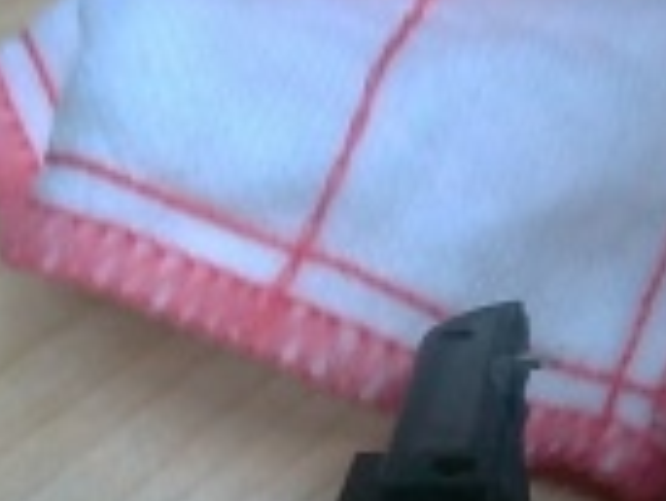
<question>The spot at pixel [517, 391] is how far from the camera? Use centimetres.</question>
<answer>8.4</answer>
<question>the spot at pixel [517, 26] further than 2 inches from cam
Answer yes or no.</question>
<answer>yes</answer>
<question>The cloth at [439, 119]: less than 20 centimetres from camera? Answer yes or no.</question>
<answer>yes</answer>
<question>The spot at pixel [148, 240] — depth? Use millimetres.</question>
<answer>107</answer>
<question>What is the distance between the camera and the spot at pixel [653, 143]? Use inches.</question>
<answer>4.3</answer>
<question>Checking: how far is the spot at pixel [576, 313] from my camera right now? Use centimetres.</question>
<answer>11.2</answer>
